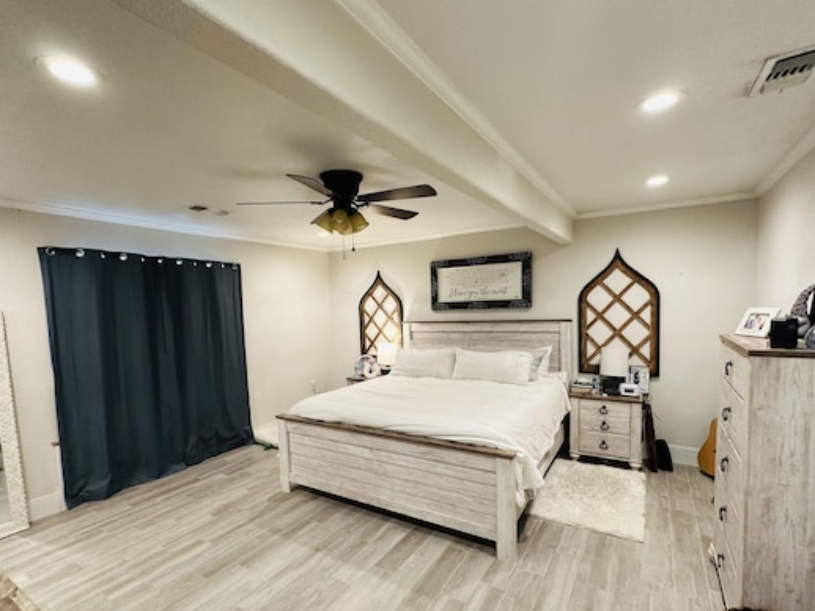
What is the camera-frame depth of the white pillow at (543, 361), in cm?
423.0
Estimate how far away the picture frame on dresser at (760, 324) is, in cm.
253.7
